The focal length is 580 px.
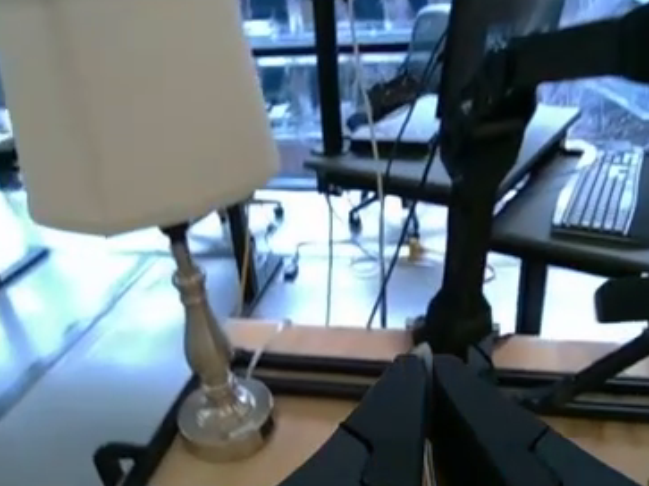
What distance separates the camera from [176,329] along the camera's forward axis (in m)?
2.516

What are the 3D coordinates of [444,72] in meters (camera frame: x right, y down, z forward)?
(0.209, -0.295, 1.011)

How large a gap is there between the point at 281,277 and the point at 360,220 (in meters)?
0.724

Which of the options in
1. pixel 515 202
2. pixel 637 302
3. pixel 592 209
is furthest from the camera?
pixel 515 202

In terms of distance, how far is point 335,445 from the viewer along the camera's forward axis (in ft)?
0.222

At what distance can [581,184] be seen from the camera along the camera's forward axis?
1197mm

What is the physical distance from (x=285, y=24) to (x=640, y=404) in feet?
10.261

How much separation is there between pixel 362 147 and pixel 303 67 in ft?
7.635

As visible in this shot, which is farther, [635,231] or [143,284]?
[143,284]

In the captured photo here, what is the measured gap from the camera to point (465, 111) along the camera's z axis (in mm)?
562

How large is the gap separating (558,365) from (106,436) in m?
1.664

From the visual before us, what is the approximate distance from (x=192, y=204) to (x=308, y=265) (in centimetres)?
242.8

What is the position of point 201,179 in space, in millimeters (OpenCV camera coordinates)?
(-110, -56, 535)

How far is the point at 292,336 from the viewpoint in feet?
3.127

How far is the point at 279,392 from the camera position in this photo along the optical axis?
0.845 m

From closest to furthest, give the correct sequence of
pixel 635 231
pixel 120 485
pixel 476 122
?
pixel 476 122 → pixel 120 485 → pixel 635 231

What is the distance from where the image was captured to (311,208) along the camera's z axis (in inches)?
140.99

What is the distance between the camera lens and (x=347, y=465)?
63 mm

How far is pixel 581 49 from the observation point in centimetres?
42.8

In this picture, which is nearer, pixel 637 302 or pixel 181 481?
pixel 637 302

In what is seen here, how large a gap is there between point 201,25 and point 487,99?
0.263 m

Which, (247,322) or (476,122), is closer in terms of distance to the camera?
(476,122)

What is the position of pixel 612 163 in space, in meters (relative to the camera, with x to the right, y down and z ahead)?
(0.661, -0.183, 1.292)
